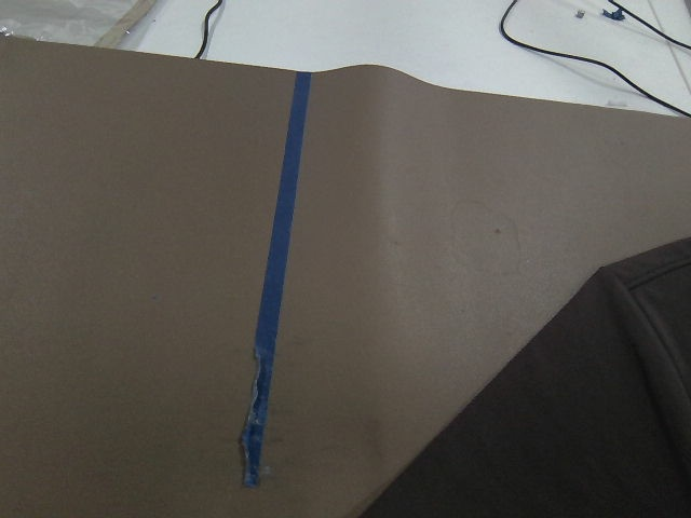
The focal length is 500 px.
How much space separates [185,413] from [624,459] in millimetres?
197

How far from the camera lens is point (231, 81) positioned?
327mm

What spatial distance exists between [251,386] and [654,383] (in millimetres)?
195

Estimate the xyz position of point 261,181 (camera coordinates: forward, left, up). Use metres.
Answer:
(0.287, 0.048, 0.046)

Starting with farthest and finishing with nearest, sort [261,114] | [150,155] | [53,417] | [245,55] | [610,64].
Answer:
[610,64] → [245,55] → [261,114] → [150,155] → [53,417]

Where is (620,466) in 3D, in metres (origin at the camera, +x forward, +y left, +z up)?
(0.224, -0.123, -0.092)

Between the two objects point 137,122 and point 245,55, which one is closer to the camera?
point 137,122

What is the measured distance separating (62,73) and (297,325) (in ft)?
0.75

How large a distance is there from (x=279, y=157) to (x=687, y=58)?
1.770 ft

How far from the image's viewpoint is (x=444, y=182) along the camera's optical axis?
11.80 inches

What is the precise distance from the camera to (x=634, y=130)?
0.34m

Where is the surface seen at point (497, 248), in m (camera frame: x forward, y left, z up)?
(0.279, -0.084, 0.007)

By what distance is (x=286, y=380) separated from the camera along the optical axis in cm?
22.9

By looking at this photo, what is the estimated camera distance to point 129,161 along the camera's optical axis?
28.5 centimetres

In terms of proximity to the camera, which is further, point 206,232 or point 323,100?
point 323,100

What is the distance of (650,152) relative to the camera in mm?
332

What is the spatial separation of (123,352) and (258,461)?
0.08 metres

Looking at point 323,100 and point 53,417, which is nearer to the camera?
point 53,417

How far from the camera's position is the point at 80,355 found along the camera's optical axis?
0.23 metres

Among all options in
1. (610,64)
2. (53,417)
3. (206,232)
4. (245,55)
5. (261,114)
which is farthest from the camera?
(610,64)

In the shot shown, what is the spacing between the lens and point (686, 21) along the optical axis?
61.4 centimetres

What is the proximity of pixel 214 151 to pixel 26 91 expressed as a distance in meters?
0.12

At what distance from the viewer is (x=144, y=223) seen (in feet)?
0.87
